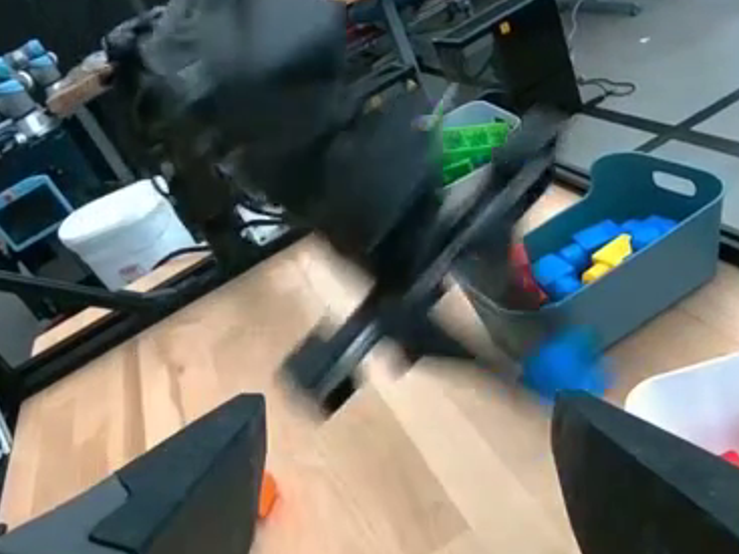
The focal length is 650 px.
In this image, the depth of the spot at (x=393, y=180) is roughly 11.0 in.
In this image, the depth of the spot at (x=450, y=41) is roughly 109.1 in.
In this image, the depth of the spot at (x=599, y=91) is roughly 121.9 in.
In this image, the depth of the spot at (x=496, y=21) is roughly 107.9 in.
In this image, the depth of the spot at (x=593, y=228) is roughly 23.5 in.
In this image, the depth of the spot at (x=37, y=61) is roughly 111.9 in.
